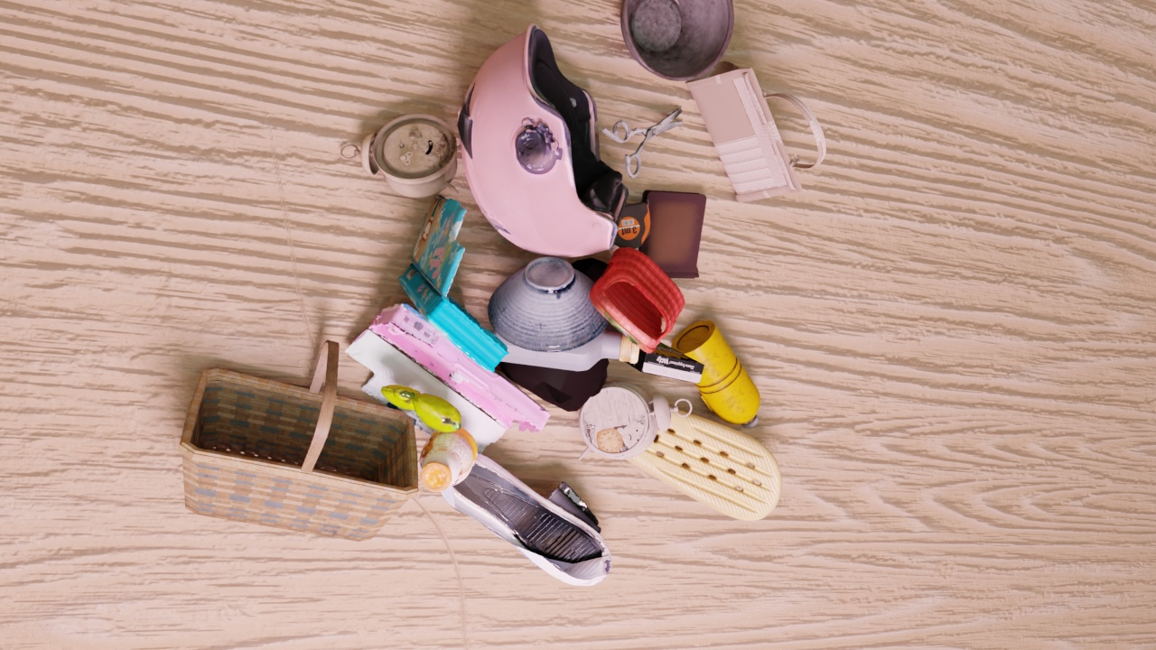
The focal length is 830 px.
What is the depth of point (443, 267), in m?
0.861
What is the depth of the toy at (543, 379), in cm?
101.4
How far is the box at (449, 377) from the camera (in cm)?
100.3
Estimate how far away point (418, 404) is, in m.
0.941
